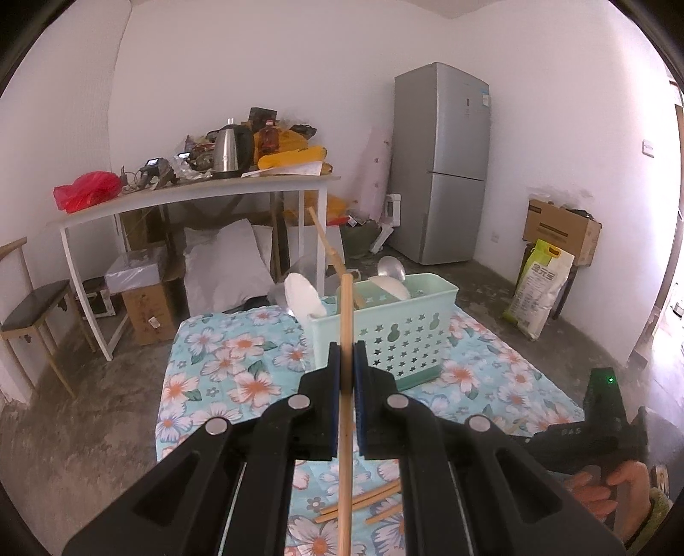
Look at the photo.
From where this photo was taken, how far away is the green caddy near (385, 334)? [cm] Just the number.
28.0
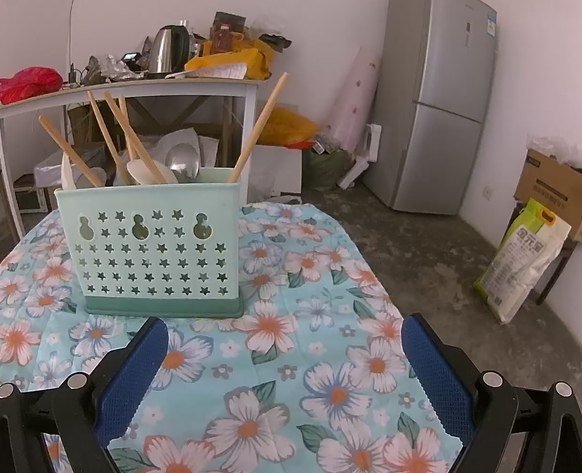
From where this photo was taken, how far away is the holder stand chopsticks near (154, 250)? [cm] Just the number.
24.1
